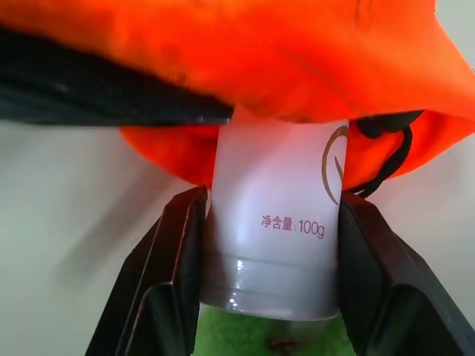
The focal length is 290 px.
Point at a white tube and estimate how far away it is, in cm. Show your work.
Location: (276, 238)
Edge pixels: (269, 318), (280, 123)
Apparent size = sqrt((280 - 269)^2 + (318 - 123)^2) = 195 px
Physical size: about 4.9 cm
Distance from the camera = focal length * physical size / apparent size = 290 * 4.9 / 195 = 7.3 cm
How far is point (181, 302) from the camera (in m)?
0.062
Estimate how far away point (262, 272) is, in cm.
7.1
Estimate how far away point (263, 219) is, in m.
0.074
